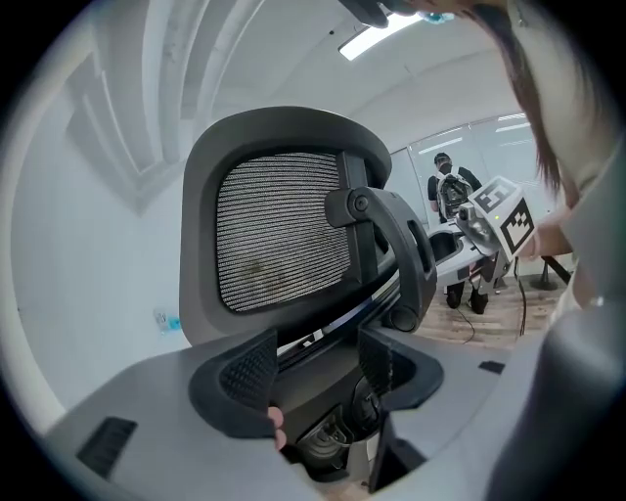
Who's farther from the camera here, the point at (268,313) or the point at (407,127)?
=> The point at (407,127)
Can you tell how far the point at (244,317) is from the camera?
=> Approximately 8.4 cm
Looking at this photo, what's the depth of the point at (287,137)?
=> Approximately 9.4 cm
What's the z-distance of the point at (324,305) from the camera?
=> Approximately 10.2 cm
Say the depth of the point at (201,177).
=> Approximately 7.5 cm
Find the distance between the point at (187,273) and the camera.
=> Approximately 7.5 cm
